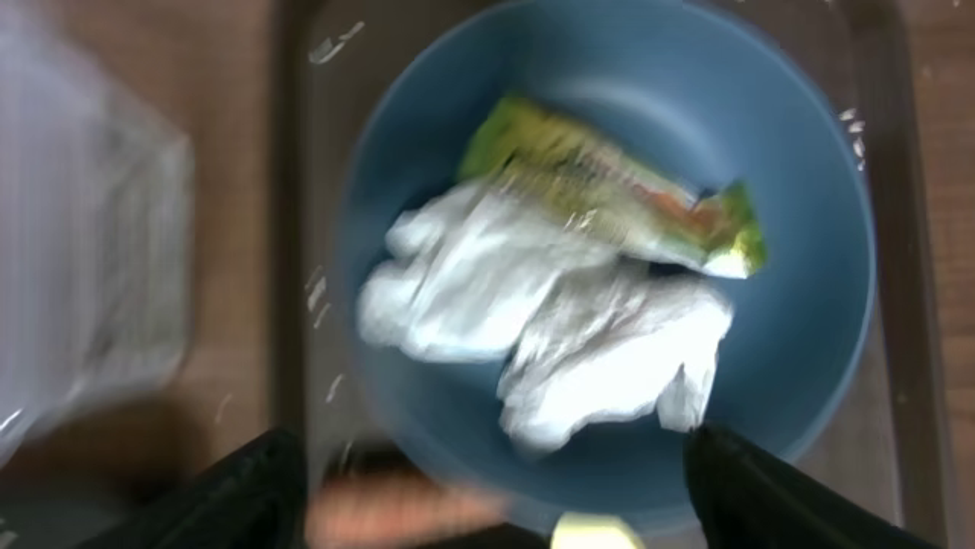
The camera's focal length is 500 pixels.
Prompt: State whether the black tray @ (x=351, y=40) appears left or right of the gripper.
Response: left

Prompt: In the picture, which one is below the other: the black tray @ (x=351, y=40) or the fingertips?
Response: the fingertips

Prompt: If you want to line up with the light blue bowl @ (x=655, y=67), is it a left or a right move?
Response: right

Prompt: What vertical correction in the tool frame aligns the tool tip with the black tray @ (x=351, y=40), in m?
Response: up by 0.069 m

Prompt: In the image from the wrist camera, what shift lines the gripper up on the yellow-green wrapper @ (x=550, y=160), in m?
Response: right by 0.024 m, up by 0.027 m

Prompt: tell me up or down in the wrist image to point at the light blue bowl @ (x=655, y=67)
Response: up

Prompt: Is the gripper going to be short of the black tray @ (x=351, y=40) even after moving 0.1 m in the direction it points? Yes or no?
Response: yes

